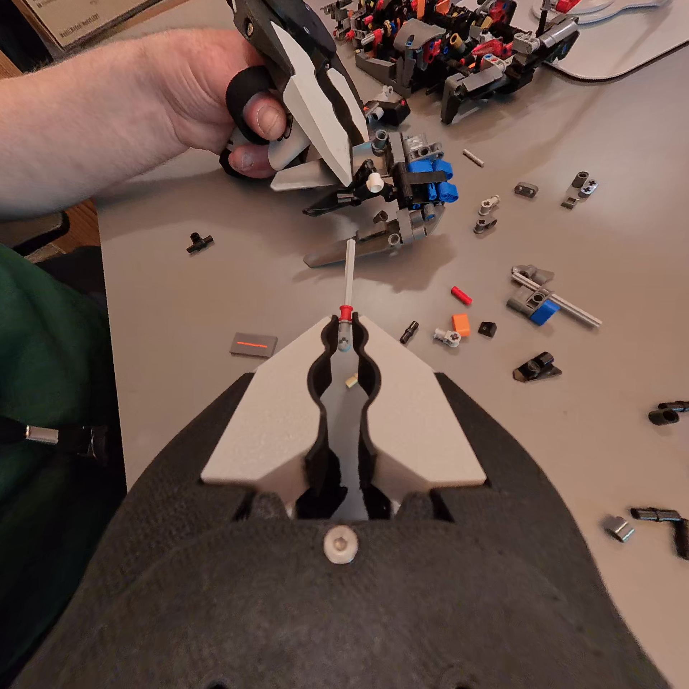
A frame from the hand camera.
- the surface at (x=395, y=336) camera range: 8 in
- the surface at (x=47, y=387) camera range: 7 in
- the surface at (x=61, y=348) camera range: 8 in
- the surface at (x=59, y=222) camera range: 17 in
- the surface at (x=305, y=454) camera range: 3 in
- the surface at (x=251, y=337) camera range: 8 in
